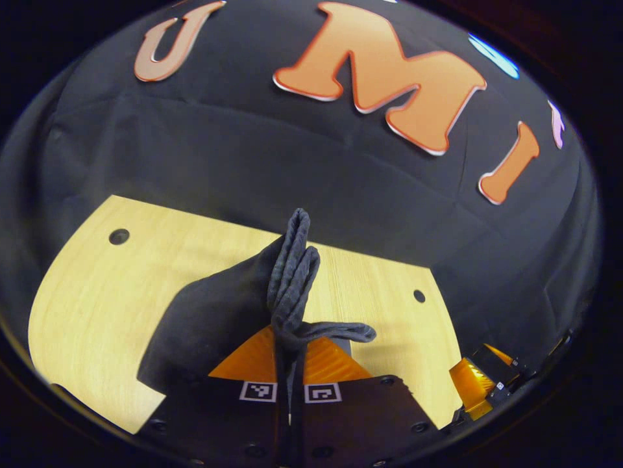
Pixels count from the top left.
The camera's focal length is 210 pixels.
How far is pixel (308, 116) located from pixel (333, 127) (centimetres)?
Around 4.3 centimetres.
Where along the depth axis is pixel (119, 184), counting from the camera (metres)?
0.372 metres or so.
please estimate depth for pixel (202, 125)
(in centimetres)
Maybe 30.6 centimetres.
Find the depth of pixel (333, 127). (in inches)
I'd say 11.1 inches.
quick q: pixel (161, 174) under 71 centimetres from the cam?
Yes
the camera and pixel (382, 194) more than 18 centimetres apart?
Yes
